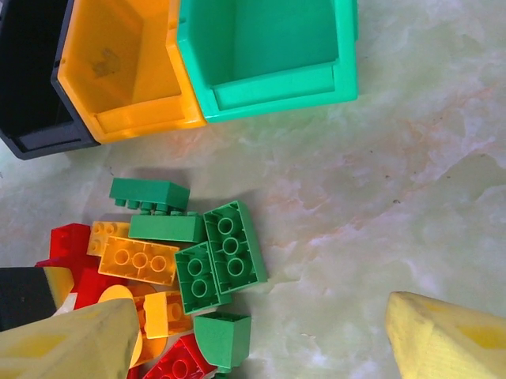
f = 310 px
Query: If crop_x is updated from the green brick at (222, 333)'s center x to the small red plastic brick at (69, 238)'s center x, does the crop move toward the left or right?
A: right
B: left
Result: B
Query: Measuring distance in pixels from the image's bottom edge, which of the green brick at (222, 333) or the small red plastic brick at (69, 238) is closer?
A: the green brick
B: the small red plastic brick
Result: A
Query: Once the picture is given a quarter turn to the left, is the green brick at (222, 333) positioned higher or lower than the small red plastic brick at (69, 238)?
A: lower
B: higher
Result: B
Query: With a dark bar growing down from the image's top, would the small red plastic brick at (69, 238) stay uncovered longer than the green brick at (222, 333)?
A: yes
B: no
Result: B
